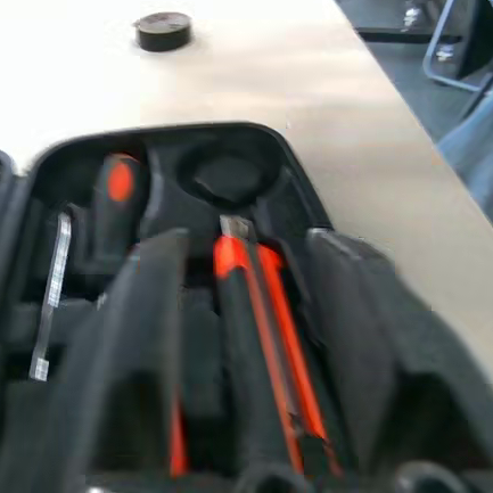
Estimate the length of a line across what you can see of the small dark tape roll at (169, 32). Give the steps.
Physical size: about 4.7 cm
Endpoints: (137, 32), (190, 32)
Apparent size = 190 - 137 = 53 px
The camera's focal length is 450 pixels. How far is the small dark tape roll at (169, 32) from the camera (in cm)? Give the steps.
Distance from the camera = focal length * physical size / apparent size = 450 * 4.7 / 53 = 39.9 cm
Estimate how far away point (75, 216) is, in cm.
22.2
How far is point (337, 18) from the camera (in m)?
0.418
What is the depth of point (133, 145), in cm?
25.4
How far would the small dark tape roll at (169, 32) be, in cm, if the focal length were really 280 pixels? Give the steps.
Distance from the camera = focal length * physical size / apparent size = 280 * 4.7 / 53 = 24.8 cm
